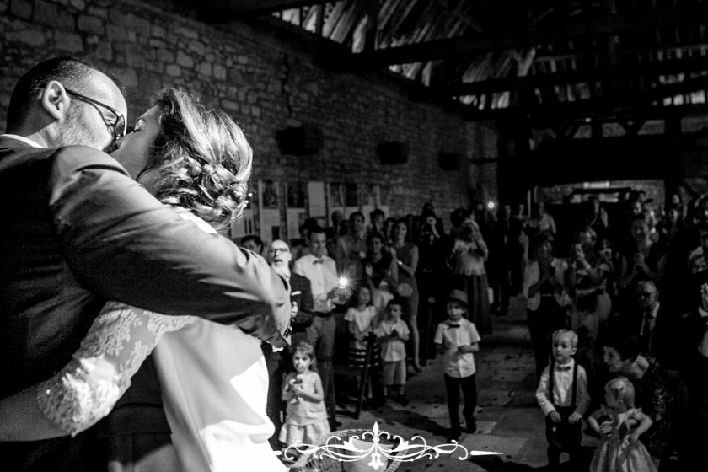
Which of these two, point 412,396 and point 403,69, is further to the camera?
point 403,69

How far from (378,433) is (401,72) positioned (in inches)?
430

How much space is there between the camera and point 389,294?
673 centimetres

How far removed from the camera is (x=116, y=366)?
107cm

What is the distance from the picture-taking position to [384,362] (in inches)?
228

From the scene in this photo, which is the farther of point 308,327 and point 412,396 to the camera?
point 412,396

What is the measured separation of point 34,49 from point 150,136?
17.6 ft

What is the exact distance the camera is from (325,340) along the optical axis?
5.20 meters

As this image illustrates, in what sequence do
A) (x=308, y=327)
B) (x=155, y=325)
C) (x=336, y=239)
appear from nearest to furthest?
1. (x=155, y=325)
2. (x=308, y=327)
3. (x=336, y=239)

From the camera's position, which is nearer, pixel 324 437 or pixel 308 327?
pixel 324 437

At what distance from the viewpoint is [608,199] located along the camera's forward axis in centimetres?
2372

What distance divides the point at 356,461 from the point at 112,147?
6.65 ft

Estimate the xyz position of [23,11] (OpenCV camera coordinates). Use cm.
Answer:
(-297, -202, 571)

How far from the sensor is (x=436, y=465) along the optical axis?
4.27 meters

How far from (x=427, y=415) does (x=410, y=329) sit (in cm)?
160

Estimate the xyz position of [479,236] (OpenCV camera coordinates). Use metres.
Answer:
(1.53, 0.01, 7.60)

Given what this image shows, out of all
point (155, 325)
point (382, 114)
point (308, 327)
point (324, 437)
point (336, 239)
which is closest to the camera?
point (155, 325)

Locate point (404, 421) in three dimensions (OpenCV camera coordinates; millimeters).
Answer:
(422, 1555, 5255)

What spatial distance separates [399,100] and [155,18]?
6824mm

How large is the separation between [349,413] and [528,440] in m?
1.63

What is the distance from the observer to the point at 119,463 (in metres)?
1.10

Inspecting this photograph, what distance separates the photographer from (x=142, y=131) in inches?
51.0

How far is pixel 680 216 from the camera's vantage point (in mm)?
8221
